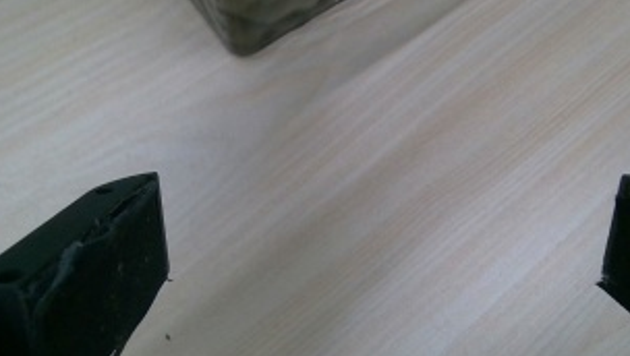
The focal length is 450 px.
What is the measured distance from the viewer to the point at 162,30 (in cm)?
21.4

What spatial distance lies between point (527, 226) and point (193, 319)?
0.150 meters

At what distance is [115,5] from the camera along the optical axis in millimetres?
216

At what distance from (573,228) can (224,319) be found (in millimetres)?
160

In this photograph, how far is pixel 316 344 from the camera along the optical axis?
0.184m

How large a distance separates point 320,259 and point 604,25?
19.7 cm

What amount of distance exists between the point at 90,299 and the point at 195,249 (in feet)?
0.403

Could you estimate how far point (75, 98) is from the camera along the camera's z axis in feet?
0.670

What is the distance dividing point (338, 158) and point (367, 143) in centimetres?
1.5

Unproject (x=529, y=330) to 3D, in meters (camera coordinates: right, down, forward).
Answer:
(0.093, 0.066, 0.190)

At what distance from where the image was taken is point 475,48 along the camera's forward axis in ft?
0.727

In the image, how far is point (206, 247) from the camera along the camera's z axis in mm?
191

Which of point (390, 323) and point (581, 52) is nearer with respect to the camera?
point (390, 323)

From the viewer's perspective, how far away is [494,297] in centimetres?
19.2

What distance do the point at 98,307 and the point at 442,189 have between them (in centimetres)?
16.1

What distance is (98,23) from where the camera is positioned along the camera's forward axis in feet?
0.700

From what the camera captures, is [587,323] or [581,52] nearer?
[587,323]

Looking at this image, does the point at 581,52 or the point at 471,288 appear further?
the point at 581,52

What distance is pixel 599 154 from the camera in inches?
8.33

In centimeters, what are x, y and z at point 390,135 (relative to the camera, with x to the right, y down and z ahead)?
(3.5, -2.0, 20.8)

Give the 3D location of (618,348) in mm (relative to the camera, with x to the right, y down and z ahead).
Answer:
(133, 75, 189)
